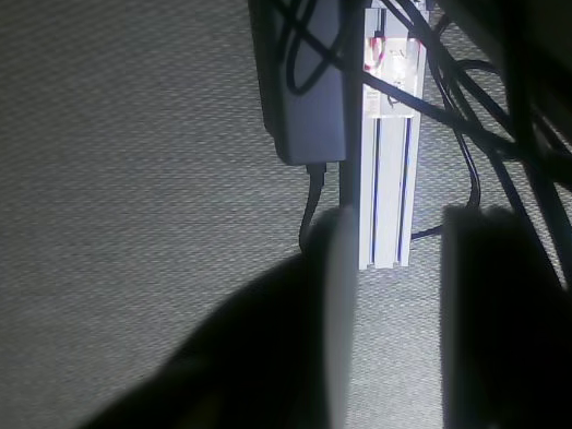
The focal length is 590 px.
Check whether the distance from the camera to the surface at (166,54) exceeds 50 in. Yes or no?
No.

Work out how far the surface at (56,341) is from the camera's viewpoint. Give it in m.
0.797 m.

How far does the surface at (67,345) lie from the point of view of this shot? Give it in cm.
80.2 cm.

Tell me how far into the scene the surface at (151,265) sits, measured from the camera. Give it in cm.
73.9 cm.

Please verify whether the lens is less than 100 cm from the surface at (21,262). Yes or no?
Yes.

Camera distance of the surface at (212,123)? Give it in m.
0.646 m.

